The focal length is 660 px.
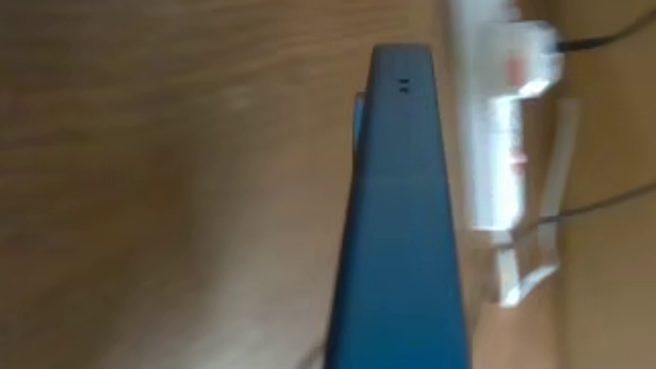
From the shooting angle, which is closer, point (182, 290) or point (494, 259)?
point (182, 290)

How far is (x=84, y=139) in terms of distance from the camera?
0.192m

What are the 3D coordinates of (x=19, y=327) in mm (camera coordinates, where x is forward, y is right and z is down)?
(171, -76, 36)

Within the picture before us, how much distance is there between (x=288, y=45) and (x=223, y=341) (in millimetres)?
122

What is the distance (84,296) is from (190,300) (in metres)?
0.043

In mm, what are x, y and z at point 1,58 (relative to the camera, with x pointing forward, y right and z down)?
(172, -77, -29)

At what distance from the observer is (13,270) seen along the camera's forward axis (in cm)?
17.1

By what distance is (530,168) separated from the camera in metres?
0.667

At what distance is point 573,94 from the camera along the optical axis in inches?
33.06

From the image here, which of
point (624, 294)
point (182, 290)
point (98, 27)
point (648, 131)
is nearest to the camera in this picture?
point (98, 27)

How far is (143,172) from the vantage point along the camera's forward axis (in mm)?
209

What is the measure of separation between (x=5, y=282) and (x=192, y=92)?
3.48 inches

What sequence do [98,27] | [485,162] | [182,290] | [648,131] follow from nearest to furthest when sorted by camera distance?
1. [98,27]
2. [182,290]
3. [485,162]
4. [648,131]

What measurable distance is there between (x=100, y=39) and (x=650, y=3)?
29.15 inches

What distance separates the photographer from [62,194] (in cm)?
18.4

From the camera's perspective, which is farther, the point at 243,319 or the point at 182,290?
the point at 243,319

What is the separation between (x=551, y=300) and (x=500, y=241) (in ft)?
0.956

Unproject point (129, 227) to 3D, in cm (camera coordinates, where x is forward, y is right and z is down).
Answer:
(20.3, -5.8, 1.3)

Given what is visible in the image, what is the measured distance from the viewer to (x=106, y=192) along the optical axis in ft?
0.648

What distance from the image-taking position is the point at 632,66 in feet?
2.599

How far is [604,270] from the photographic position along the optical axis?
873 mm

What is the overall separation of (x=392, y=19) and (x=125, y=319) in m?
0.237

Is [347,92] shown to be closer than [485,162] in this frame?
Yes
